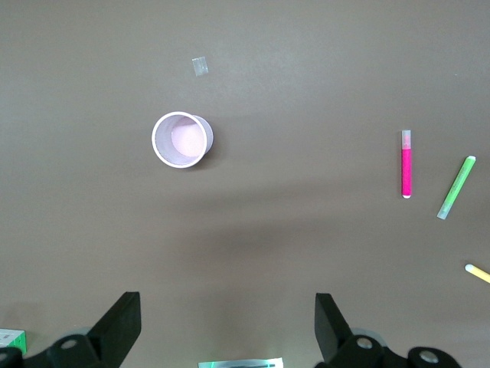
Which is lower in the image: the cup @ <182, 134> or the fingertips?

The fingertips.

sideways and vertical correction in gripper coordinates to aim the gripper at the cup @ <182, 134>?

Left: 11.4 cm / up: 12.7 cm.

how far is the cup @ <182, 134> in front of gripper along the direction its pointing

41.3 cm.

